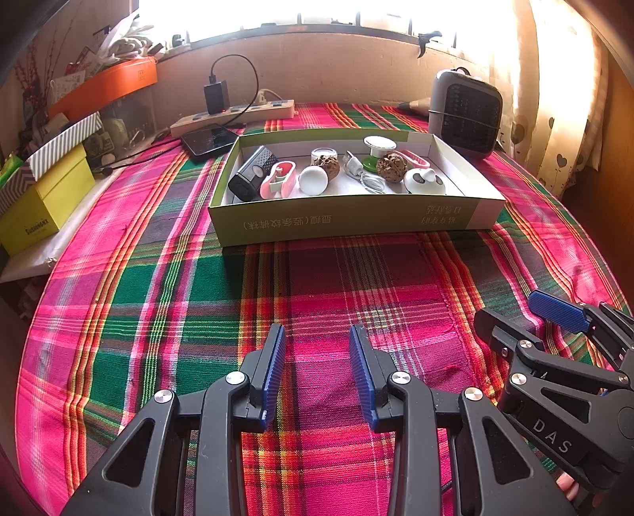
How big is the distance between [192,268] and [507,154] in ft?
1.929

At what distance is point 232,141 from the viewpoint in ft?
0.961

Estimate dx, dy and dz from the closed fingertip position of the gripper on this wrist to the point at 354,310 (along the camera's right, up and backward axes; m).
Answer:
(0.022, 0.011, -0.008)

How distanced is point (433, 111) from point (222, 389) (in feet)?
1.268

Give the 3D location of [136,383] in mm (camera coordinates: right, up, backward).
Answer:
(-107, -67, -103)

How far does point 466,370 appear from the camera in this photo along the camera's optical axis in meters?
0.110

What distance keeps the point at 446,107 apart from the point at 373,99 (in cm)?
33.5

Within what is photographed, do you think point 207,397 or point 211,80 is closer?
point 207,397

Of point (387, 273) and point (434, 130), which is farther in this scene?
point (434, 130)

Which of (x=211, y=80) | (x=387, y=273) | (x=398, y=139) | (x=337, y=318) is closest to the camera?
(x=337, y=318)

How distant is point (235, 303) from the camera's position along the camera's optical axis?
0.465 ft

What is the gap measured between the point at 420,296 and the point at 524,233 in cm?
17.0

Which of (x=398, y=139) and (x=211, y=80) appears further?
(x=211, y=80)

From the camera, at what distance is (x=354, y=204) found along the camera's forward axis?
0.153m

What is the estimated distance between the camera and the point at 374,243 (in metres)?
0.173

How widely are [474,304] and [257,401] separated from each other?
0.472 feet

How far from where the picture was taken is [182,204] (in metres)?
0.214

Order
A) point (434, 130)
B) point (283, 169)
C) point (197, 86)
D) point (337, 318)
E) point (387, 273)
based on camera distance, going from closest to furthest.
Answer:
point (337, 318)
point (387, 273)
point (283, 169)
point (434, 130)
point (197, 86)

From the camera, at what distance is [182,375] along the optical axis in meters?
0.111

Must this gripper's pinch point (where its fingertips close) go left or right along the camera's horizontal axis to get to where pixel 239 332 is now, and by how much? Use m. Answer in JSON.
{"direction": "left", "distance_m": 0.044}

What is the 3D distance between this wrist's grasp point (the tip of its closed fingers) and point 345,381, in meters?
0.031

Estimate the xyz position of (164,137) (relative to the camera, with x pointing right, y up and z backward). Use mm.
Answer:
(-333, 287, -399)

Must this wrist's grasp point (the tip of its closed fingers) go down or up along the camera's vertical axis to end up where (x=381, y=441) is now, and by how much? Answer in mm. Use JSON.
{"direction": "down", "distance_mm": 46}

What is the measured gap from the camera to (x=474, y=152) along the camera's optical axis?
0.939 feet

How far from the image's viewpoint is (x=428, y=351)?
12.0 cm

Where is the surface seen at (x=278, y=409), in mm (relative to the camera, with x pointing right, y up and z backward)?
(-18, -66, -102)

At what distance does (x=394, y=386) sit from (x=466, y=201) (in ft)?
0.509
